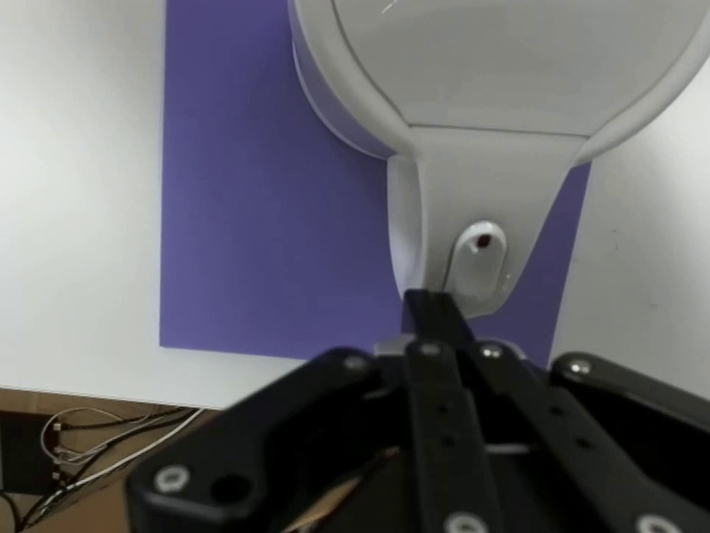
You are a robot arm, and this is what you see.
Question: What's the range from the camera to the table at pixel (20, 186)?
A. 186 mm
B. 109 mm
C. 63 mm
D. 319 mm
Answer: D.

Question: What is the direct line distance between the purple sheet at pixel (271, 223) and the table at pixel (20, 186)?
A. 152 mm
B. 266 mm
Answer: A.

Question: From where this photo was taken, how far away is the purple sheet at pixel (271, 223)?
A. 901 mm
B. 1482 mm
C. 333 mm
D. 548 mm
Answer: C.

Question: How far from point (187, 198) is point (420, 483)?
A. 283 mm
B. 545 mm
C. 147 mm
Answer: A.

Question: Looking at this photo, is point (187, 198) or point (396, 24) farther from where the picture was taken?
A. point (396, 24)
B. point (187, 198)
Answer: B.

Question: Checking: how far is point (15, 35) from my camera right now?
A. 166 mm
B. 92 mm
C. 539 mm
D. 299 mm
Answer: D.

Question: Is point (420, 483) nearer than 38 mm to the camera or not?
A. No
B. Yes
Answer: A.

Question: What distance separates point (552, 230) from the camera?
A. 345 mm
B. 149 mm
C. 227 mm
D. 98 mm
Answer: A.

